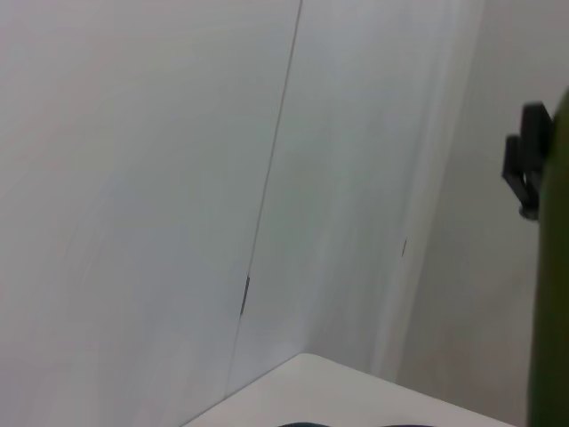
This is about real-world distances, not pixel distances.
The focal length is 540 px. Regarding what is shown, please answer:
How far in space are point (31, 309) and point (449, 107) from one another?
1247mm

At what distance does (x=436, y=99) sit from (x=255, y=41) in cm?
81.8

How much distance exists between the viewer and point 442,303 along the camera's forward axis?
5.218 ft

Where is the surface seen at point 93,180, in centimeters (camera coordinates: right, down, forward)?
(-12.0, -2.3, 35.3)

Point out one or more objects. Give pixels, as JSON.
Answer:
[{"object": "cucumber", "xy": [551, 294]}]

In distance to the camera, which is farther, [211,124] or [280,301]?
[280,301]

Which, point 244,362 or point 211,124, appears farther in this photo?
point 244,362

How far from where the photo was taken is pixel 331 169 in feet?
2.390

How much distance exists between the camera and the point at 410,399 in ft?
2.349

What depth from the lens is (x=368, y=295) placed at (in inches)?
42.42

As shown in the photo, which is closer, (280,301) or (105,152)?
(105,152)

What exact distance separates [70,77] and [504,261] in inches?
56.78

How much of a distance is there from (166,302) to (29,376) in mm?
132

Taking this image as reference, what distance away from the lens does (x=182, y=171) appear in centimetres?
43.5

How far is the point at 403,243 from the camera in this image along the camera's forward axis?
1259 mm

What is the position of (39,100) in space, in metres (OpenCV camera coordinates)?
(-0.133, -0.065, 0.304)

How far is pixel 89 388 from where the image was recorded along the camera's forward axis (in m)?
0.397

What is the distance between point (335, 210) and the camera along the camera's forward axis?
30.81 inches
